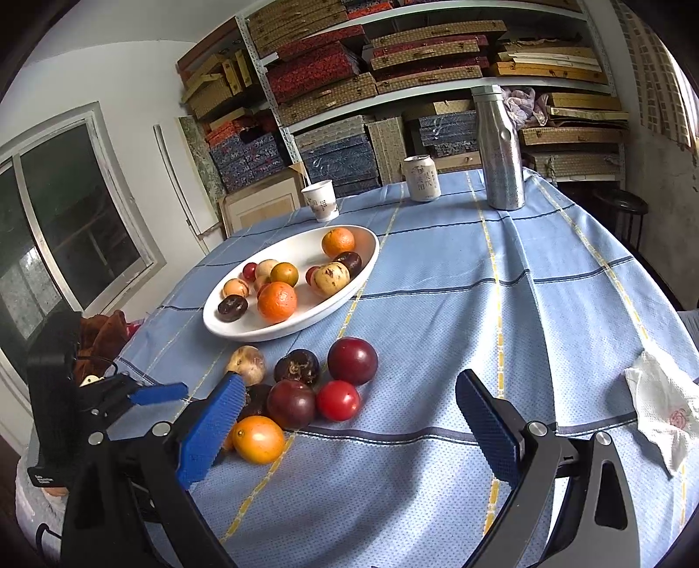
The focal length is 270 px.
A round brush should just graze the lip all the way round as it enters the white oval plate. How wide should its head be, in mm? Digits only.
234

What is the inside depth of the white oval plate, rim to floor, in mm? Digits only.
30

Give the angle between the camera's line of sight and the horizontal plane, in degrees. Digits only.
31

